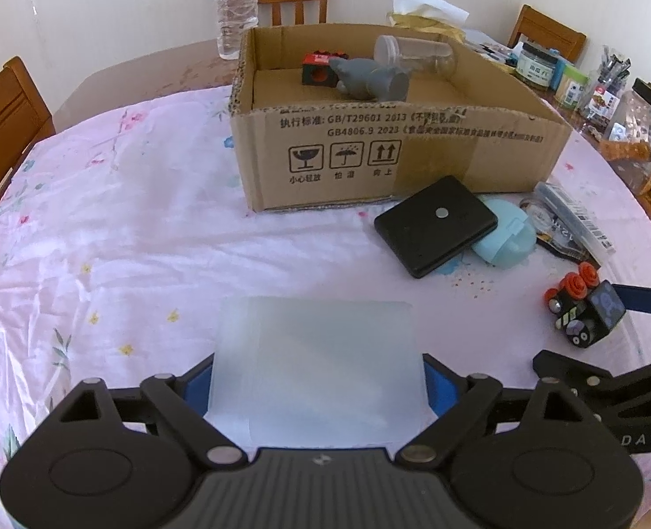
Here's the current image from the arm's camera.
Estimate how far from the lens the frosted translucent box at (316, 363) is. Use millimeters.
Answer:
Maybe 125mm.
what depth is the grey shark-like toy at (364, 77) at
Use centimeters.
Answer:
25.6cm.
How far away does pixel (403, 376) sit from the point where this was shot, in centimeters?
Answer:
Its depth is about 12.4cm.
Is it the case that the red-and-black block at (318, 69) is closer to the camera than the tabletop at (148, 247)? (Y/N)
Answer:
N
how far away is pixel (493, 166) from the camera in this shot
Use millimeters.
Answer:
I'd say 212mm.
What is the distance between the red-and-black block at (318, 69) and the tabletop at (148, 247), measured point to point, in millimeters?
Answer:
That's roughly 245mm.
